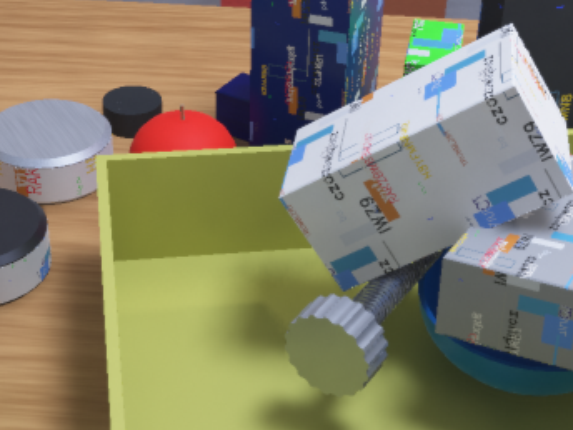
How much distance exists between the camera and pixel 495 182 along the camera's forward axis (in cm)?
59.6

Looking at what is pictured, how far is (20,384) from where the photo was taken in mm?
654

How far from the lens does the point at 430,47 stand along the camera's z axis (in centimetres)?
81.1

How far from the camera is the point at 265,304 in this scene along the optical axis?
0.712 m

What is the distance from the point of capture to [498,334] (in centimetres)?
58.2

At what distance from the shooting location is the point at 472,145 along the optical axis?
1.927ft

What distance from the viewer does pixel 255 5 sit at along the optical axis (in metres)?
0.731
